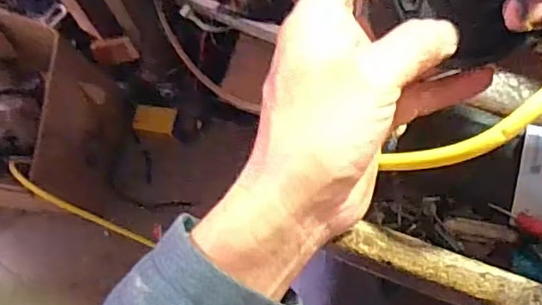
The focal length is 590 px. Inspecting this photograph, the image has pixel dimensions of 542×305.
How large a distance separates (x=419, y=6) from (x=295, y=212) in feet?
0.39

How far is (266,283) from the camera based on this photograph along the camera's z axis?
0.27 meters

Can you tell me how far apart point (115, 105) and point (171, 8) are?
0.740 feet

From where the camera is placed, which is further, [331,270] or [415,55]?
[331,270]

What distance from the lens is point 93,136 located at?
101.4 centimetres

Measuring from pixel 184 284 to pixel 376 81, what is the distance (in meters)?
0.12

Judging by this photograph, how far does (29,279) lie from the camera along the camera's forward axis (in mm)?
1095

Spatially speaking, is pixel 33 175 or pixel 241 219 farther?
pixel 33 175

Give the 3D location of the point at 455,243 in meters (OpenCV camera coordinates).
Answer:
(0.129, 0.064, 0.397)

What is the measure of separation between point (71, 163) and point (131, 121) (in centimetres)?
16.8

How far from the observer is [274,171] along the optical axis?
252mm

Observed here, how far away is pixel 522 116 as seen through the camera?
0.830 feet

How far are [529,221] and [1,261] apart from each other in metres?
0.96

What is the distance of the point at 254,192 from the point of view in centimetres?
25.5

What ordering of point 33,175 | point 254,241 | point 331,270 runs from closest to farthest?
point 254,241
point 331,270
point 33,175

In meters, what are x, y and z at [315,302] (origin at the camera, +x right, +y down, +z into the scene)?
(0.039, 0.131, 0.501)

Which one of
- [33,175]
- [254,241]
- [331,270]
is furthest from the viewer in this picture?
[33,175]

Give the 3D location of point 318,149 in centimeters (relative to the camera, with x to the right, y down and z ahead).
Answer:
(2.1, -0.1, 25.0)

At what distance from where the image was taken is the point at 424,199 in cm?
39.4

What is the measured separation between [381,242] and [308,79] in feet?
0.35

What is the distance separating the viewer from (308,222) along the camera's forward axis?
0.26 m

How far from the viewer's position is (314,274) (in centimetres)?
51.0
